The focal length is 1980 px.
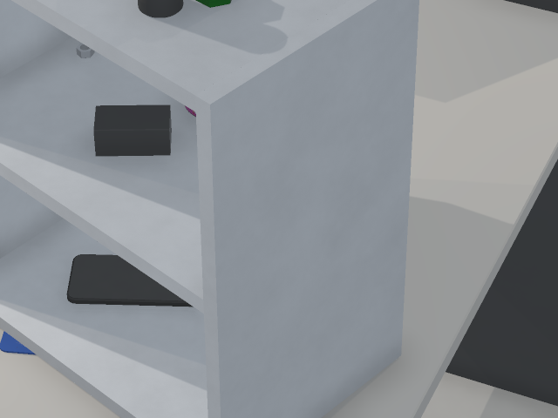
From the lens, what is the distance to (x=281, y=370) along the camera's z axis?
1.897 m

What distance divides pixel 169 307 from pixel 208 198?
1.422 feet

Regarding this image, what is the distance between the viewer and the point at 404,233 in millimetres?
1953

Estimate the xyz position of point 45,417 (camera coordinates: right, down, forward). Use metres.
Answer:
(-0.236, 0.211, 2.006)

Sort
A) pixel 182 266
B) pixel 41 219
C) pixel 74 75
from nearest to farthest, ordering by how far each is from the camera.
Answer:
pixel 182 266 → pixel 74 75 → pixel 41 219

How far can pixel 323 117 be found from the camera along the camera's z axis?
1.746 m

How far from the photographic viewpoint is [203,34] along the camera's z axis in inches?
66.40

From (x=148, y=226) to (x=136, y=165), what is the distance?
0.298 feet

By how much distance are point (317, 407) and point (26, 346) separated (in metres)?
0.321

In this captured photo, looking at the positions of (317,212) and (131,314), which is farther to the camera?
(131,314)

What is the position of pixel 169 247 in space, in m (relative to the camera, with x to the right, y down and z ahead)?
(-0.101, 0.036, 1.826)

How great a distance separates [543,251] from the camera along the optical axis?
2.795m

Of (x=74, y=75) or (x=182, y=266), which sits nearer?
(x=182, y=266)

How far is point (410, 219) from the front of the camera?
223.3cm

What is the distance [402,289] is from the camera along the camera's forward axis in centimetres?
200.3

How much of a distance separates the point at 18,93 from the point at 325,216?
0.374 meters

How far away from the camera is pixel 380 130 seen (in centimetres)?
182.8

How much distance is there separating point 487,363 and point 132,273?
987 mm

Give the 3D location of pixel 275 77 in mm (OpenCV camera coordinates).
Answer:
(-3, -111, 1663)

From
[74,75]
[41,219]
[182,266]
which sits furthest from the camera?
[41,219]

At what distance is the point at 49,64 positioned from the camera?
204.1 cm

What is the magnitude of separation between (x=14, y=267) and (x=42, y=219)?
68 mm
